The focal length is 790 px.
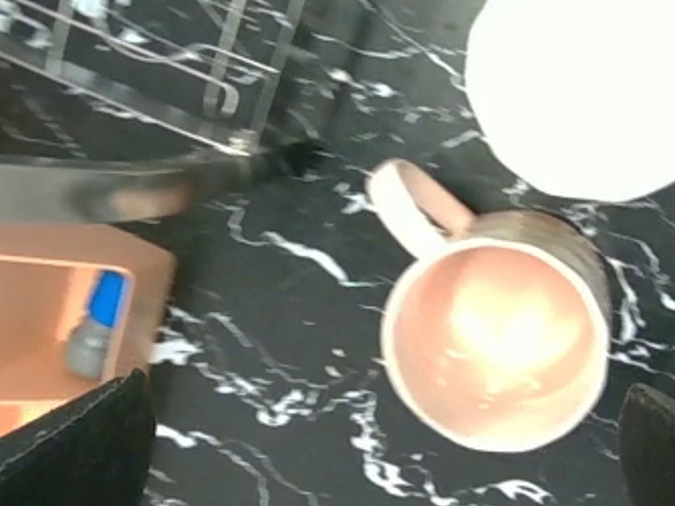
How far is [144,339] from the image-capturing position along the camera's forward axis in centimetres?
44.7

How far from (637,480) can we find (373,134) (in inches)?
11.07

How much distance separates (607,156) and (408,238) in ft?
0.298

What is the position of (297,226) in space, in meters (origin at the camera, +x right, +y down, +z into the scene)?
(-0.020, -0.013, 0.417)

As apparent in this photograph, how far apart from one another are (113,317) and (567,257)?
25.0 centimetres

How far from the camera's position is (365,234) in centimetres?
40.5

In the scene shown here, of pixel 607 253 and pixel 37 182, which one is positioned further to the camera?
pixel 607 253

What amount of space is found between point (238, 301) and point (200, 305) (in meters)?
0.024

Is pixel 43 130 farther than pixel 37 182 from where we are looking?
Yes

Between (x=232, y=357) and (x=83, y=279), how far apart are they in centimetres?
9.9

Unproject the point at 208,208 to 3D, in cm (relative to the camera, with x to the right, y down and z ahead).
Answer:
(-6.8, -2.3, 43.2)

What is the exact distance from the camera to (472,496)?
16.41 inches

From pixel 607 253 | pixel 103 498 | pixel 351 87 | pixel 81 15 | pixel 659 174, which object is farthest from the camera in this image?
pixel 81 15

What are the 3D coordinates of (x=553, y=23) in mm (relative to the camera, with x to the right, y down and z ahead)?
(68, -72, 248)

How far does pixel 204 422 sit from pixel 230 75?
0.198 m

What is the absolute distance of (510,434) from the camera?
1.035 ft

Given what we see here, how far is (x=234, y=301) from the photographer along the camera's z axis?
17.30 inches

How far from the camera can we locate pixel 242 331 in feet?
1.450

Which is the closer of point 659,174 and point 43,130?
point 659,174

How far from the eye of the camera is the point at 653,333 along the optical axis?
36.6cm

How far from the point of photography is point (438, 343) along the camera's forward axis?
1.177 feet

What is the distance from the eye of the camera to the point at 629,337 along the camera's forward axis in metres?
0.370

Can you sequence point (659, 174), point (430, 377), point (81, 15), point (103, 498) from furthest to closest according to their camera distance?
point (81, 15) > point (430, 377) > point (659, 174) > point (103, 498)
